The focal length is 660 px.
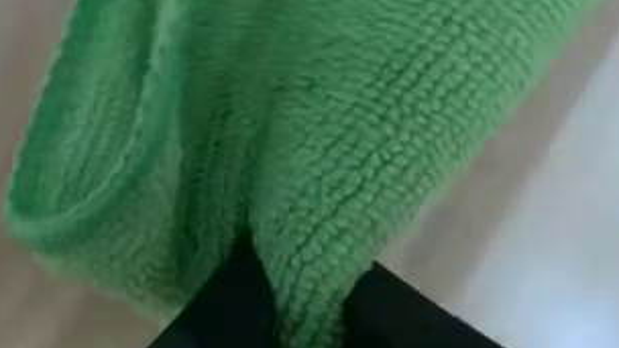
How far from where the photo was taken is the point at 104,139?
104 mm

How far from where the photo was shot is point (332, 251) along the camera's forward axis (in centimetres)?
8.9

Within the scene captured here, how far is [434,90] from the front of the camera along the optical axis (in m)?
0.096

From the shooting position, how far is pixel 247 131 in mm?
100

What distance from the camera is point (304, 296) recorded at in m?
0.088

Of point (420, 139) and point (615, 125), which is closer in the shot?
point (420, 139)

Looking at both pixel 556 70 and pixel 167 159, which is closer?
pixel 167 159

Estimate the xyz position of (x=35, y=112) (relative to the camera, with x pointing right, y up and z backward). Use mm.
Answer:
(-44, 10, -102)

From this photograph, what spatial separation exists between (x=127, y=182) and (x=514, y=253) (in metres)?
0.078

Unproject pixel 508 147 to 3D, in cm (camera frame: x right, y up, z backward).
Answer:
(3.8, 0.5, -13.2)

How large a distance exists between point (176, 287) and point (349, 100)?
0.133 feet

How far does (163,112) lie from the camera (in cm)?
10.3

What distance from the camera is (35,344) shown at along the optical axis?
0.111 meters

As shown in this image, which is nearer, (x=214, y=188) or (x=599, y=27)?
(x=214, y=188)

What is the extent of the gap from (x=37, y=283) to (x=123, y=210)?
0.023 metres

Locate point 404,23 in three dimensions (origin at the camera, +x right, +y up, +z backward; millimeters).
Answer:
(14, 22, -98)

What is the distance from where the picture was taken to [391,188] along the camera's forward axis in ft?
0.302

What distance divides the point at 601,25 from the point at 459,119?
0.055m

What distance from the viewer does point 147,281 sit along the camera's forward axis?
0.105 meters

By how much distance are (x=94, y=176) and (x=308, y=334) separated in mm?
44
